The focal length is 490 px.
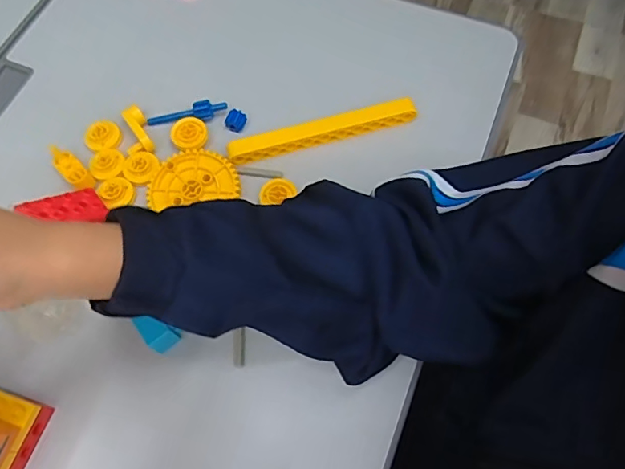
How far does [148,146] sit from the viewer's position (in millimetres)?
446

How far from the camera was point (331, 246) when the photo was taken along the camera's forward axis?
11.64 inches

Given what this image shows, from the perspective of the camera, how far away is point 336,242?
29.9 centimetres

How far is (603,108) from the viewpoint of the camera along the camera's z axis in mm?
1177

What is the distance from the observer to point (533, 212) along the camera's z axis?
0.269 metres

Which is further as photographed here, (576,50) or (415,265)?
(576,50)

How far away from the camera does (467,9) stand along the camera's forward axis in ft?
4.504

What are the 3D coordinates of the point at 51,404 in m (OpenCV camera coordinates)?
(-0.197, 0.128, 0.371)

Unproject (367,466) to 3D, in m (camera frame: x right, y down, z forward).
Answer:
(0.039, 0.166, 0.351)

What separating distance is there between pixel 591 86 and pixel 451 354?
3.724 feet

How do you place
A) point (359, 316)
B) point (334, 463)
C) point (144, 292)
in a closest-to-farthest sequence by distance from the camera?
1. point (144, 292)
2. point (359, 316)
3. point (334, 463)

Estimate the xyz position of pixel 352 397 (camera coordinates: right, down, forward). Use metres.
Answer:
(0.030, 0.123, 0.369)

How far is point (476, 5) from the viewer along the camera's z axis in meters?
1.357

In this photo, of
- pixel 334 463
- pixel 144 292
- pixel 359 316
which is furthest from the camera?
pixel 334 463

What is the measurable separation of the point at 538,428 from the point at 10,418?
0.347 metres

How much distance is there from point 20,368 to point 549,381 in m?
0.378

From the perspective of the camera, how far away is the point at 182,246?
0.244 m

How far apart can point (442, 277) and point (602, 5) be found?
1410 millimetres

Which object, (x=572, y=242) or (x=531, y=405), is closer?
(x=572, y=242)

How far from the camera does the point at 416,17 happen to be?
523 mm

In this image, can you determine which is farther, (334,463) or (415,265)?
(334,463)

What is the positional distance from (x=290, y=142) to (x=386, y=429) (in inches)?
9.85

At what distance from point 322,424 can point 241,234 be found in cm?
17.4
